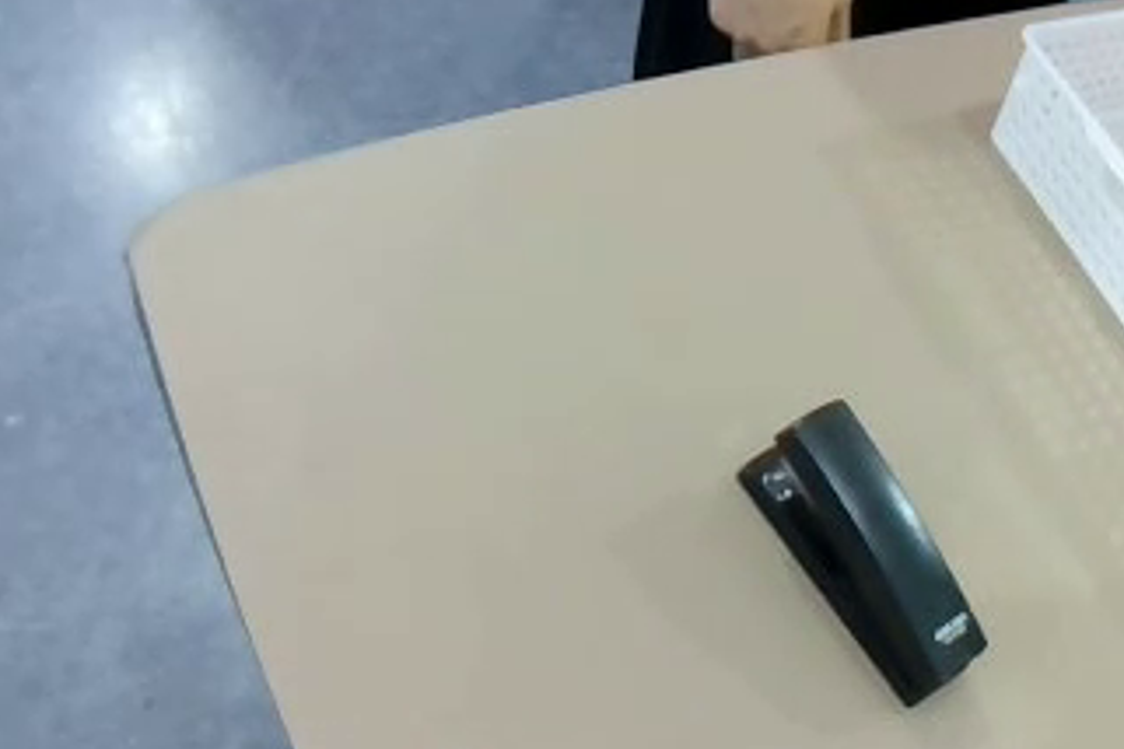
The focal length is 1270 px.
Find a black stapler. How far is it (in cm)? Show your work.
Location: (828, 491)
Opposite edges: (787, 433), (950, 677)
Span in the image = √((950 - 787)² + (677 - 433)²) = 293 px
True span ≈ 11.1 cm
Depth = focal length · true span / span in the image = 1270 · 11.1 / 293 = 48.1 cm
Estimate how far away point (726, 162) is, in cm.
60.6
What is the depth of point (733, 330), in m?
0.558
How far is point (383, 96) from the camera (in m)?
1.736
